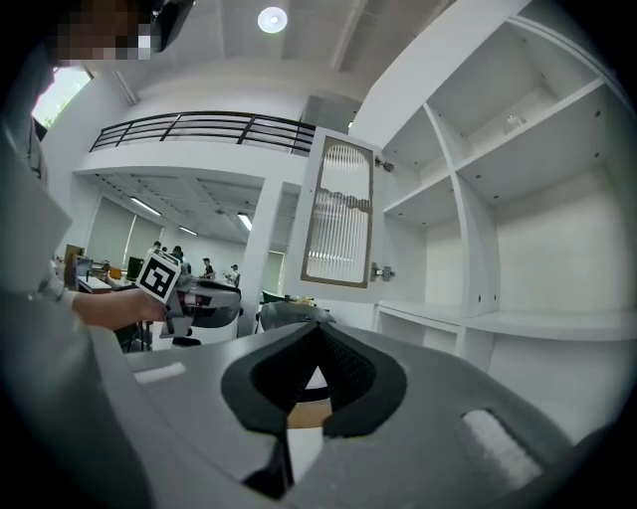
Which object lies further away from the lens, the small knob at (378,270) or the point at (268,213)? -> the point at (268,213)
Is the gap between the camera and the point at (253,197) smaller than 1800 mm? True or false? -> false
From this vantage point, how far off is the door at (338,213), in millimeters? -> 464 mm
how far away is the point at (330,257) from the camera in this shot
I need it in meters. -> 0.437 m
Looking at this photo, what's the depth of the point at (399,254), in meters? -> 0.491 m
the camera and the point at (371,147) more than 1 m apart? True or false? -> false
